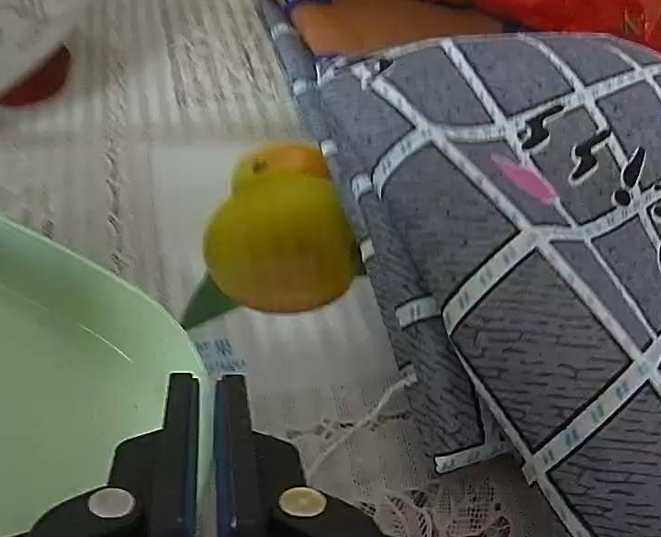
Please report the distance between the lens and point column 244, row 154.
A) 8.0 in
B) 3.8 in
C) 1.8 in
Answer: A
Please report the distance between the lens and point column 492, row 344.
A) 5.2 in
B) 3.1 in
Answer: A
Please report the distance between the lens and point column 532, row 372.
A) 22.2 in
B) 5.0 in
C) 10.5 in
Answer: B
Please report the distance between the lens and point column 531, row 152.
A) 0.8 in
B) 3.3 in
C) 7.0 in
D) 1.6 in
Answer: C
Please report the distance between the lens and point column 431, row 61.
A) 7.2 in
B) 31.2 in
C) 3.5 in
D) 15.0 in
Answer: A
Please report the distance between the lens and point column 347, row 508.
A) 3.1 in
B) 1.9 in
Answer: A
